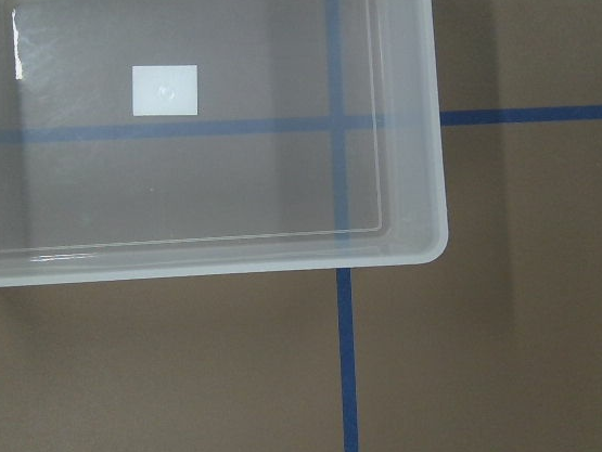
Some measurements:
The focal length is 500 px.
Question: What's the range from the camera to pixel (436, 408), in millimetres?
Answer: ~351 mm

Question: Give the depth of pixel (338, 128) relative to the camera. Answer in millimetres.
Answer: ~349 mm

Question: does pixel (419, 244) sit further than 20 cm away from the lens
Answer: yes

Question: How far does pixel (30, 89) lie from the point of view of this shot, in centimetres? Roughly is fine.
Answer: ~35 cm

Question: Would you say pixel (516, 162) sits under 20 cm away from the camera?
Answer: no

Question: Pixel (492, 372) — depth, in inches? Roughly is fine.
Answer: ~14 in

